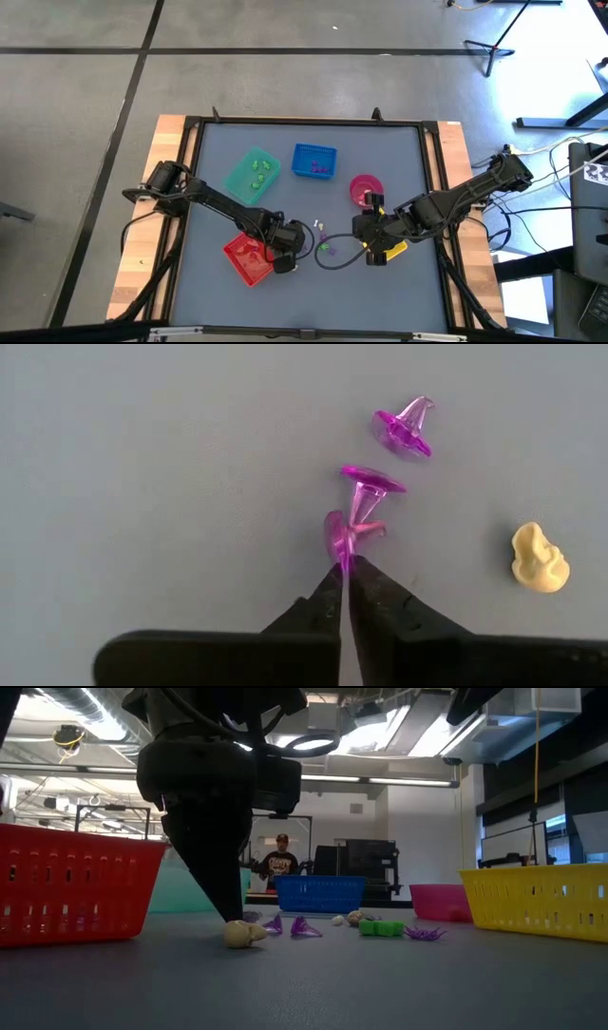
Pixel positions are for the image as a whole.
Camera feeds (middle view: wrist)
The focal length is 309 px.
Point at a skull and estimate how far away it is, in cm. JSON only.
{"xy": [540, 558], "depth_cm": 10.4}
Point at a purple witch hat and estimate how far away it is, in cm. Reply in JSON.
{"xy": [339, 537], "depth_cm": 10.9}
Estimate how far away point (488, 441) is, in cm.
11.3
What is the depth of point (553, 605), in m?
0.118
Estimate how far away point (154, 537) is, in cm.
10.8
